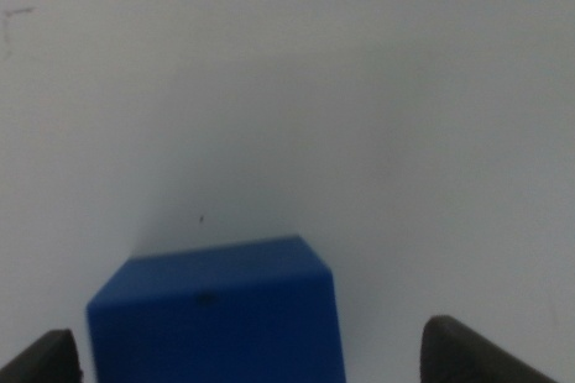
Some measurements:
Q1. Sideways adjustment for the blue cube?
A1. 0.8cm to the left

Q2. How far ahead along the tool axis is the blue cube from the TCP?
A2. 1.1cm

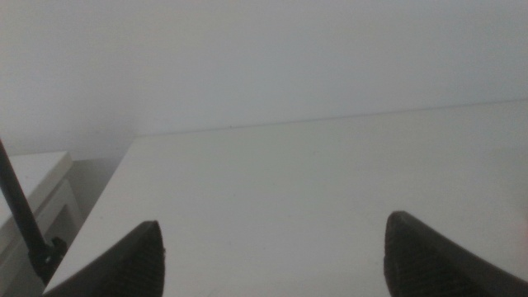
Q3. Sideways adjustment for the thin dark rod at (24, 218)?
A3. 26.6cm to the left

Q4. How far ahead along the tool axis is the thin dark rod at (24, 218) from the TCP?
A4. 25.8cm

